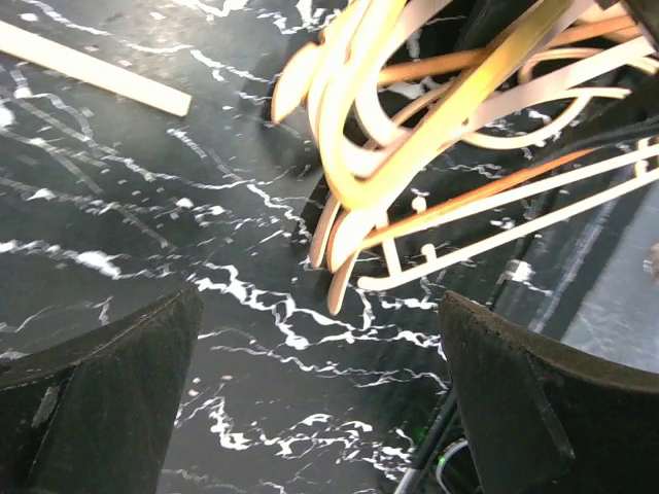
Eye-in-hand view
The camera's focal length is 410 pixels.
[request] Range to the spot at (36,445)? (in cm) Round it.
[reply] 7 cm
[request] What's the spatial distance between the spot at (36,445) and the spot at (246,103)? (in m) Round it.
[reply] 0.24 m
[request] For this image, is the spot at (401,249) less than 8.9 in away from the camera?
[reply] no
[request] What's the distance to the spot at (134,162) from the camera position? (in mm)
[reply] 255 mm
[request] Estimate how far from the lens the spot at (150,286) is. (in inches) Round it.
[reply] 11 in
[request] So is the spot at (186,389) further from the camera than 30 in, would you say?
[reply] no
